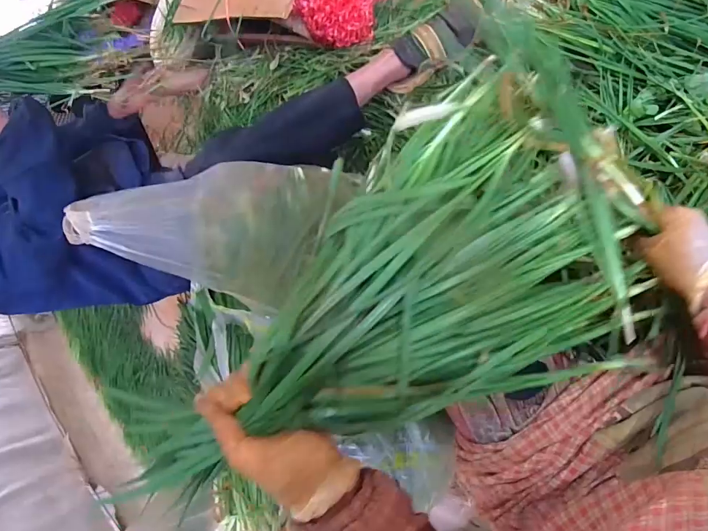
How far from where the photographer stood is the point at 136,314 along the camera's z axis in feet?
5.348

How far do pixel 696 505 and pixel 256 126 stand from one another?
2.298ft

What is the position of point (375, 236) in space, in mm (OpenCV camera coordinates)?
(16, -21, 324)

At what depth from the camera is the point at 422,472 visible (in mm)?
623

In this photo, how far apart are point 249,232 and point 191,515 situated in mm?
427

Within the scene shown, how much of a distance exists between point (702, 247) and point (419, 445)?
0.475 m

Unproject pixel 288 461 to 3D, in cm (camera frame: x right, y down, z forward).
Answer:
(-5.3, 13.1, 28.9)

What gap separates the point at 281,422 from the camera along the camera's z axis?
29.8 cm

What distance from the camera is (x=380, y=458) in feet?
1.818

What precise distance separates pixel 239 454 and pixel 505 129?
1.078 ft

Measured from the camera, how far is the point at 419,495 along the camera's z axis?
636 mm

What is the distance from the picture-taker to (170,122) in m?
1.487

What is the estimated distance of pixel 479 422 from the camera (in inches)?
13.85

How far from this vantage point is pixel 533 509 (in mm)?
343

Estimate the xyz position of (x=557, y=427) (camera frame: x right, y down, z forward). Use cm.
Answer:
(15.9, 13.2, 31.7)

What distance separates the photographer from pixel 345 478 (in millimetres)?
287

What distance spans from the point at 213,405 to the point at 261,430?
41mm

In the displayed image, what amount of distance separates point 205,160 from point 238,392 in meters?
0.476
